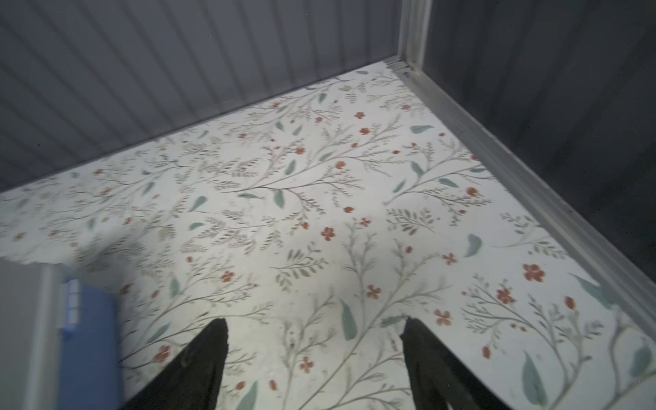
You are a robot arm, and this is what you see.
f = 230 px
Q: What depth does the camera see the point at x=576, y=387 at? Tell me briefly.
A: Maybe 16.7cm.
Q: What's the distance to the point at x=544, y=72 from the camera position? Answer in a sentence.
A: It's about 26.9cm away.
Q: quick q: the point at x=218, y=386 under 4cm from the cam?
A: no
Q: For the point at x=412, y=100 and the point at x=100, y=384, how much farther from the camera is the first? Answer in a sentence.
A: My estimate is 17.4cm.
